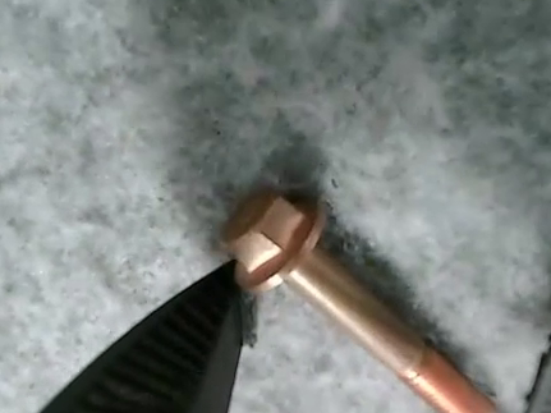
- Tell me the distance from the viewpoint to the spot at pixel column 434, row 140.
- 11.2 centimetres
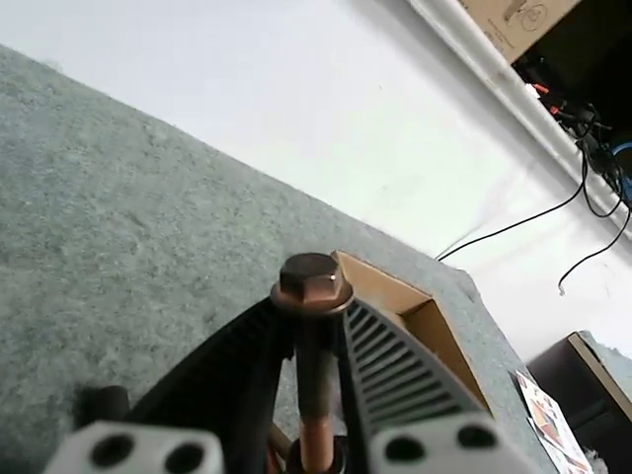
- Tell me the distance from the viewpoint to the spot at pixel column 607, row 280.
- 97.7 centimetres
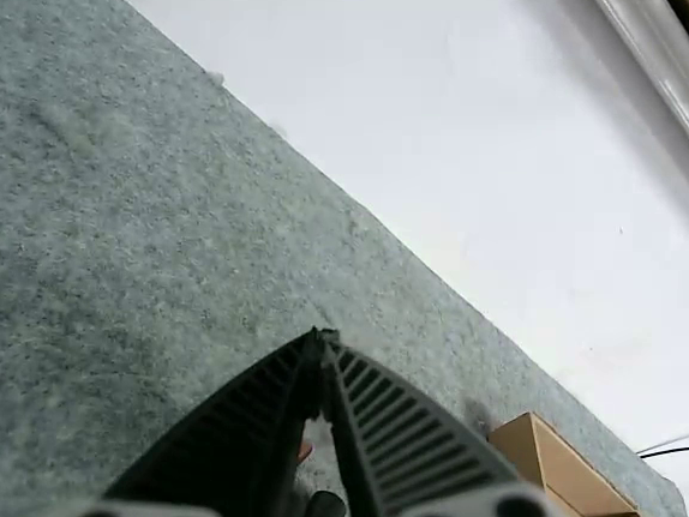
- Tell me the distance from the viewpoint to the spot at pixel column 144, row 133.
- 32.3 centimetres
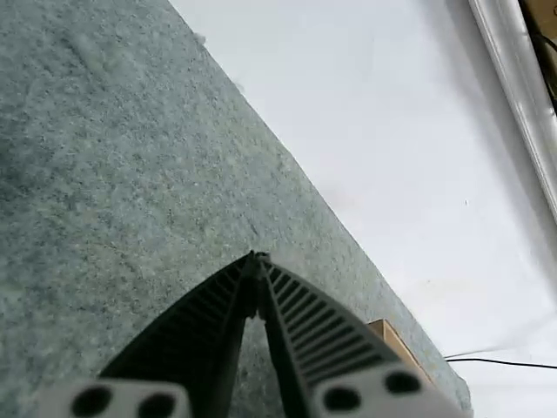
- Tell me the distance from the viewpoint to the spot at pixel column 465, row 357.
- 71.7 centimetres
